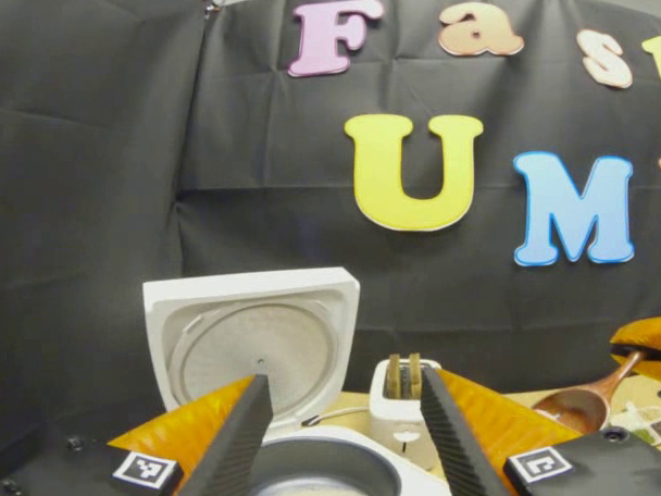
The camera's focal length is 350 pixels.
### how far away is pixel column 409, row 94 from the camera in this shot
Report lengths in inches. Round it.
About 33in

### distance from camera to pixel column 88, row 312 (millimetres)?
About 674mm

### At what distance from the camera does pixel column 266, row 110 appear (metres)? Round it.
About 0.93m

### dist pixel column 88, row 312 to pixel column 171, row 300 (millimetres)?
About 591mm

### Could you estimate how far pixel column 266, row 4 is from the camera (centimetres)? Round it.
About 93cm

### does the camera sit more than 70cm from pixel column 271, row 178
Yes

